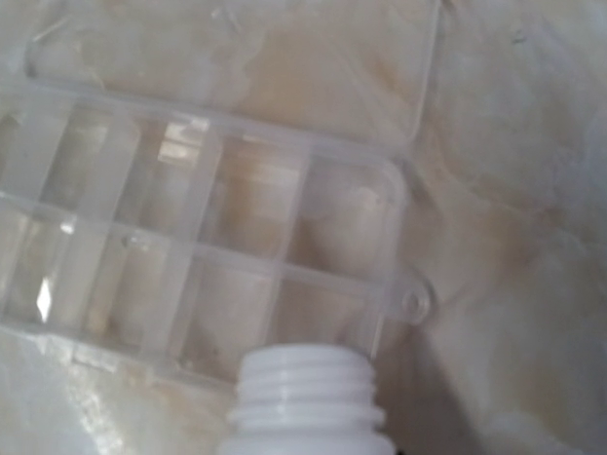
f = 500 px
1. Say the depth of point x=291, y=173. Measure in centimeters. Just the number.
13.8
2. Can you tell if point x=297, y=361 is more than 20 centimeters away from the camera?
No
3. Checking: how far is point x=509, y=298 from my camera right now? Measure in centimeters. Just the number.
13.1
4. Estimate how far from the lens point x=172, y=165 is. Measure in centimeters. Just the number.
13.8
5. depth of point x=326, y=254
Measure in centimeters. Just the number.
13.3
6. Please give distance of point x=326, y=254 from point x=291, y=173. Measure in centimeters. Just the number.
2.5
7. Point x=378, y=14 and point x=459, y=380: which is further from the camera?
point x=378, y=14
